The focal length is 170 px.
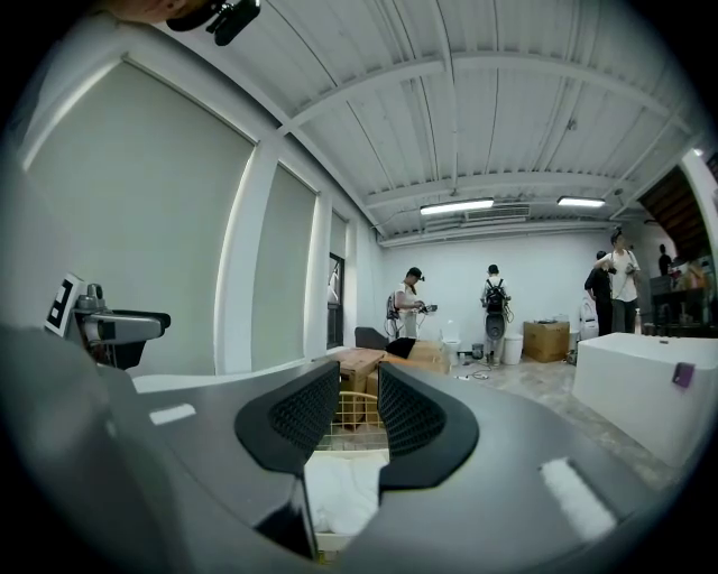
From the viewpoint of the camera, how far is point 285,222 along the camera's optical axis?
5.411 ft

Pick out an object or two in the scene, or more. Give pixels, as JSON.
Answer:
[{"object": "towels", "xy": [342, 493]}]

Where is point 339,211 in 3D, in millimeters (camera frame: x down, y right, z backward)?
(-1128, -351, -2563)

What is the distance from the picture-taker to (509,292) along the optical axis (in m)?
2.743

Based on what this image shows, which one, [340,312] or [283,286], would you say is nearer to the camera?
[283,286]

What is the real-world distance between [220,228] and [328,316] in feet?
5.839

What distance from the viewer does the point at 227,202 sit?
1.067 m

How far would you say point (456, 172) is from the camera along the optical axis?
1743 mm

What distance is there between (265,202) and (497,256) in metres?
4.034

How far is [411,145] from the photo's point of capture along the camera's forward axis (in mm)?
1657

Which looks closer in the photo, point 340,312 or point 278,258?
point 278,258

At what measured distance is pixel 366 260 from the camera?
9.943 feet

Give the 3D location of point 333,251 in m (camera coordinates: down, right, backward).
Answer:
(-0.457, -0.418, -2.510)

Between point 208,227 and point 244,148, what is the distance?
860 mm

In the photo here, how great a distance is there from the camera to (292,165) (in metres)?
1.584

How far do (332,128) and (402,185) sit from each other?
1.352 m

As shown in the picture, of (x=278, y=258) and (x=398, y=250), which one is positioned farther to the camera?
(x=398, y=250)

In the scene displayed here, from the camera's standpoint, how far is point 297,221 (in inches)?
71.57
